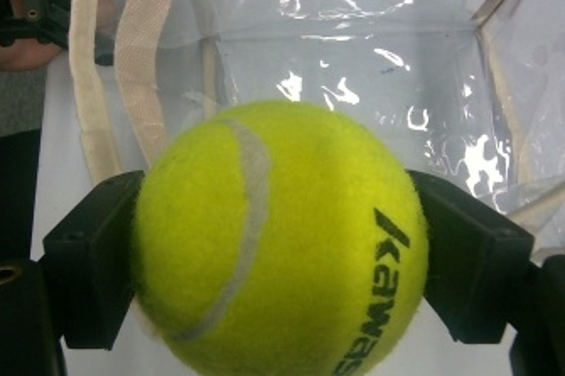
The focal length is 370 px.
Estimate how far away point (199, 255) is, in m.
0.07
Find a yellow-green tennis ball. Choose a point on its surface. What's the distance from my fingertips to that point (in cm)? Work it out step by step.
Where the fingertips would meet: at (272, 223), depth ≈ 11.2 cm
Yellow-green tennis ball: at (280, 265), depth ≈ 6.5 cm
Ahead = object depth - fingertip depth = 6.5 - 11.2 = -4.7 cm
Right of the fingertips ≈ -0.2 cm
Down from the fingertips ≈ 0.5 cm
Distance = √(ahead² + right² + down²) = √((-4.7)² + (-0.2)² + 0.5²) = 4.7 cm
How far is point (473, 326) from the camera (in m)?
0.08
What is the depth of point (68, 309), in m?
0.07
